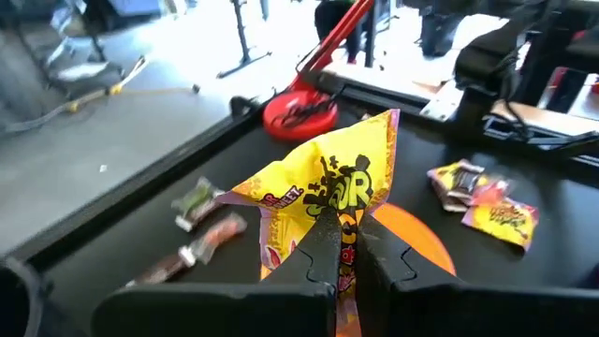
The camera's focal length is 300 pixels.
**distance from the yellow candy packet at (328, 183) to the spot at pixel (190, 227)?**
It's about 36.7 centimeters.

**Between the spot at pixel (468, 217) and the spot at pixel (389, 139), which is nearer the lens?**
The nearer one is the spot at pixel (389, 139).

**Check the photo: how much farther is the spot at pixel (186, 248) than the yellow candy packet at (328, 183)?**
About 29.4 centimeters.

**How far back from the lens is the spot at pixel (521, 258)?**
36.0 centimeters.

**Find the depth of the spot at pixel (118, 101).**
271.1 centimeters from the camera.

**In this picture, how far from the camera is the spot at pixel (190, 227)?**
Approximately 42.2 centimeters.

